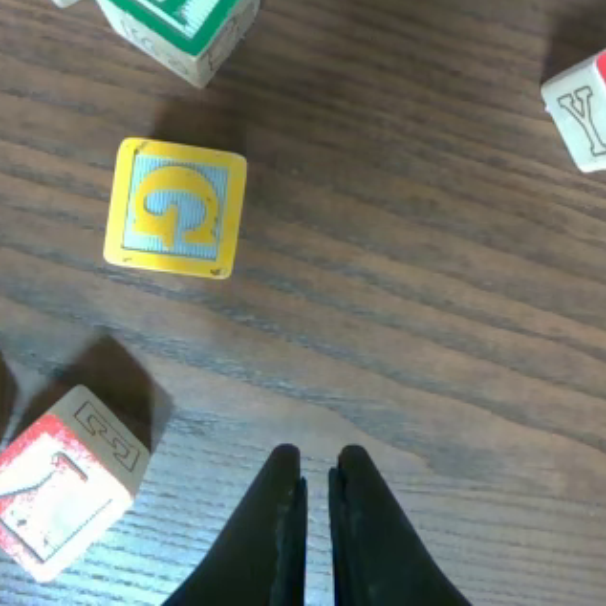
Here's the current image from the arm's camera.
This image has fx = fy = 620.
How wide is the yellow cube from the gripper's point of view?
[A] 1.7cm
[B] 3.0cm
[C] 0.9cm
-> [B] 3.0cm
